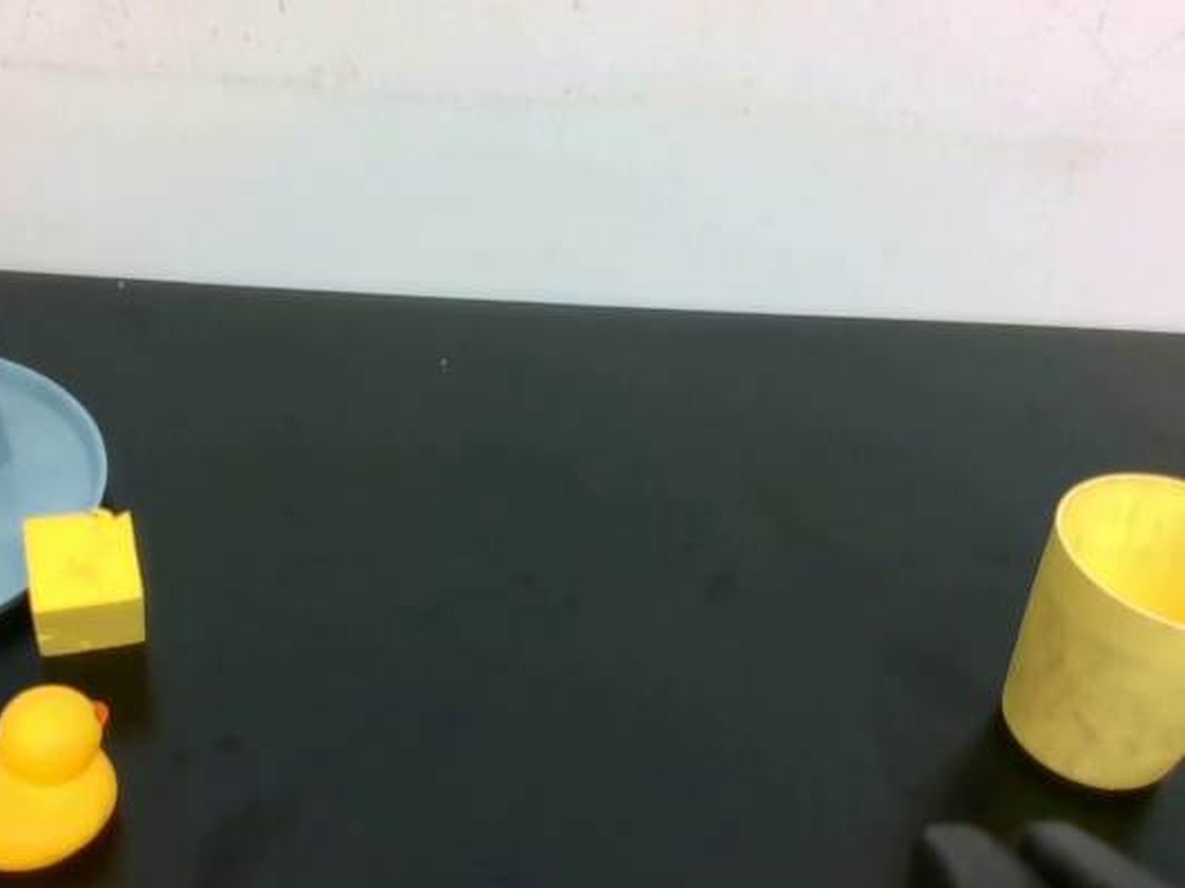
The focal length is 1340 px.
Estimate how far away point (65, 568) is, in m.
0.364
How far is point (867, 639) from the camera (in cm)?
40.9
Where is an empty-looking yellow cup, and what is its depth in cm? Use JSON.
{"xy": [1092, 699], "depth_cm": 35.7}
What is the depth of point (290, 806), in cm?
34.3
